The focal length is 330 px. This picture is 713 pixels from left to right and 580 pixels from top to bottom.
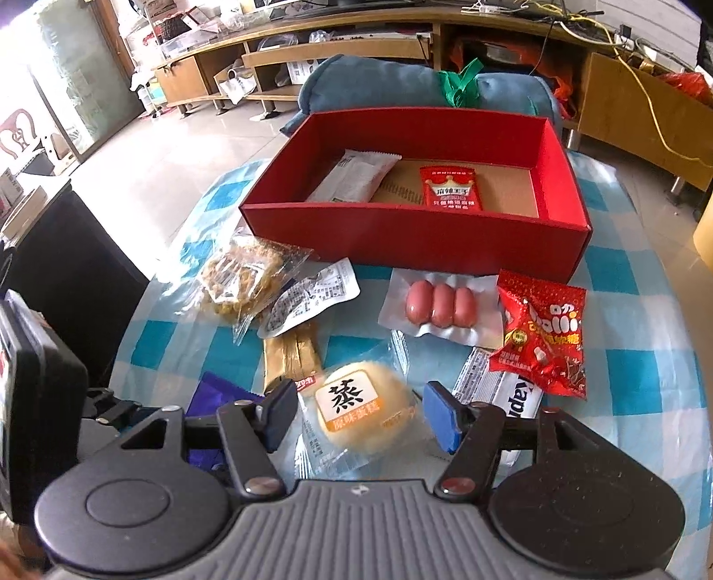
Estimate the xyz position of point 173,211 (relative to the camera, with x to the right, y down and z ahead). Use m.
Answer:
(-0.587, -0.307, 0.892)

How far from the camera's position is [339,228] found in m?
0.26

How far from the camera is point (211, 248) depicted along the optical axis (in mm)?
345

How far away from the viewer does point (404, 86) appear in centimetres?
35.5

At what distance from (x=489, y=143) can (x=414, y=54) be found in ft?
1.89

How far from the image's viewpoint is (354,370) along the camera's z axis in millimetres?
197

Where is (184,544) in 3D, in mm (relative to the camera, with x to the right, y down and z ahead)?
(-27, 36, 36)

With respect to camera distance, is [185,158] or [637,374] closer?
[637,374]

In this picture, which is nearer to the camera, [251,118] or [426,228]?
[426,228]

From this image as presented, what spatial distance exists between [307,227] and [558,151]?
24.3 cm

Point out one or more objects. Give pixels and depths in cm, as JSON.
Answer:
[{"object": "red sachet", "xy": [450, 190], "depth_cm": 30.7}, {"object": "white packet", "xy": [351, 178], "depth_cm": 32.8}, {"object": "wrapped steamed cake", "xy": [363, 406], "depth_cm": 18.2}, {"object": "red box", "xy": [414, 241], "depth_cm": 24.7}]

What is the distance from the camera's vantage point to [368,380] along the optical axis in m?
0.19

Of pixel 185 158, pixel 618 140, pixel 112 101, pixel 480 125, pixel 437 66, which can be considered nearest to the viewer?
pixel 480 125

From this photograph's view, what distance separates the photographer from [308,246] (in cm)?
28.5

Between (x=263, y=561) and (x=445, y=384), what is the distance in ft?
0.65

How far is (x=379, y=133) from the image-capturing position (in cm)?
34.8

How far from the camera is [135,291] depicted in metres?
0.45

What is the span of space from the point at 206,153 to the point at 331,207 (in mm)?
1150
